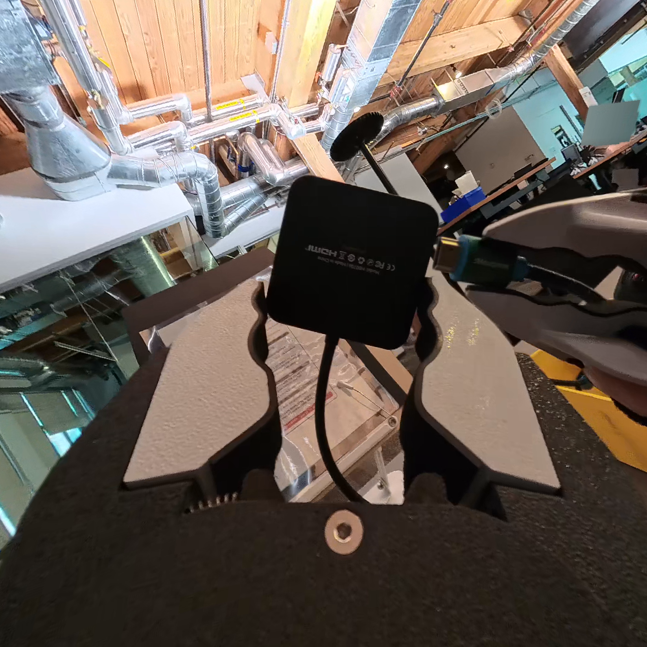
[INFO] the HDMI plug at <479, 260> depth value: 0.13 m
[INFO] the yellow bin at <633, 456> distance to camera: 0.32 m
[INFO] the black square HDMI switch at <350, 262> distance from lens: 0.12 m
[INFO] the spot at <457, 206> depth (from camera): 2.31 m
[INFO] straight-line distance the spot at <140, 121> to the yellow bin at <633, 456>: 3.63 m
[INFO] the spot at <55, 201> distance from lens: 2.56 m
